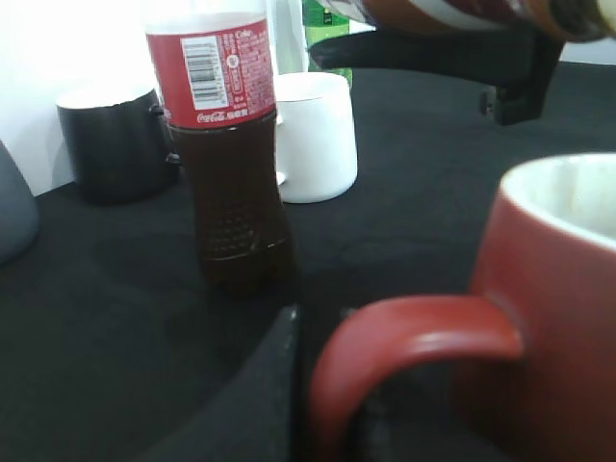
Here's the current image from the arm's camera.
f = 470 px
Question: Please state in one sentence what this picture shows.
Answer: The picture shows several mugs and bottles on a dark surface, with a red mug close to the camera.

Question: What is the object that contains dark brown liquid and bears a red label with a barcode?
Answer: A Coca-Cola bottle

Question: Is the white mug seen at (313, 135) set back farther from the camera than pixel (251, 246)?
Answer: Yes.

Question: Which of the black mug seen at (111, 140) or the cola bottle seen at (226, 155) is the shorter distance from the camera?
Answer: The cola bottle.

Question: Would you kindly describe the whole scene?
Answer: Mugs in different colours and a bottle of cola stand on a dark surface against a pale background. A red mug with a white interior is in the foreground, and its handle appears blurred. Part of a green object is visible behind a white mug.

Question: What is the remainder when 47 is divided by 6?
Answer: Five

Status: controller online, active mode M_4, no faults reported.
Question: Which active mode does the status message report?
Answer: The active mode reported is M_4.

